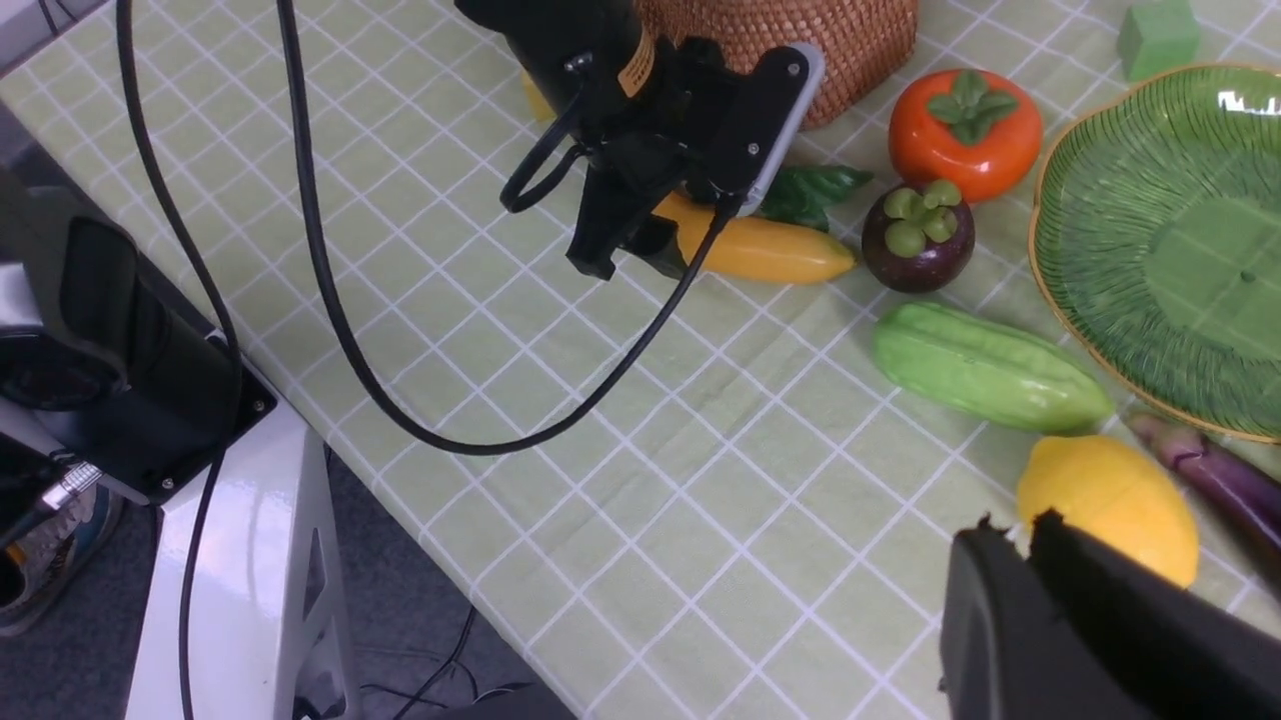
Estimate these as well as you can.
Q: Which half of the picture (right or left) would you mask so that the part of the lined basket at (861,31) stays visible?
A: left
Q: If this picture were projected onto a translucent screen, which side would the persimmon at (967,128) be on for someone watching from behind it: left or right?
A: left
